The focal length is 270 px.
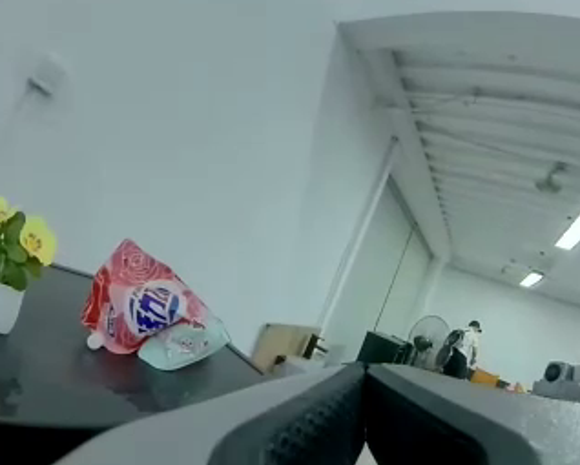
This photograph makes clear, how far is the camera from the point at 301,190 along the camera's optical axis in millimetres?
1539

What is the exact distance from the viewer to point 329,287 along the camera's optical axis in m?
2.035

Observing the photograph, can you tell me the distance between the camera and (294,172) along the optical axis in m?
1.459

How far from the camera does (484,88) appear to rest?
1.445 metres

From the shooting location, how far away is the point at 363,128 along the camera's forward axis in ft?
6.006

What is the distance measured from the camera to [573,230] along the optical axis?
1.607 metres

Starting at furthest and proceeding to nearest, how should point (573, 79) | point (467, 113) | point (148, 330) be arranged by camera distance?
point (467, 113) > point (573, 79) > point (148, 330)

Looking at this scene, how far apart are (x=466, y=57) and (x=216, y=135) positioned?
1.577 m

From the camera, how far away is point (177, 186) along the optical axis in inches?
40.87

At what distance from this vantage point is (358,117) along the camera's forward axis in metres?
1.742

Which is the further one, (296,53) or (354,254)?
(354,254)

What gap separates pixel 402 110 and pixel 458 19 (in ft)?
2.878

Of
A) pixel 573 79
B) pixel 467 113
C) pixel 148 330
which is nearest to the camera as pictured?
pixel 148 330

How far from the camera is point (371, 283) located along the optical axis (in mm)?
2811

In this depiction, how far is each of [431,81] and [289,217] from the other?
145.8cm

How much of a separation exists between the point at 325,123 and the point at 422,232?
2.980 m

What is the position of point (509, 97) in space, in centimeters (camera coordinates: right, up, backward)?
(143.1, 94.2, -135.9)

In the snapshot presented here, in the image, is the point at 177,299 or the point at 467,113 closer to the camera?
the point at 177,299

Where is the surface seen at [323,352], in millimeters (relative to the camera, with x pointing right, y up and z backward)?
(213, -849, -1841)

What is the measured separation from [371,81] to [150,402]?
2044mm

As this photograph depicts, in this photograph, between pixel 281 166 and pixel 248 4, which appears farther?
pixel 281 166

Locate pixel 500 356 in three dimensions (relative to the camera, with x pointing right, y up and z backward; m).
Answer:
(3.572, -2.249, -3.654)

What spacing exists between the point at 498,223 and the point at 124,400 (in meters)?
3.910
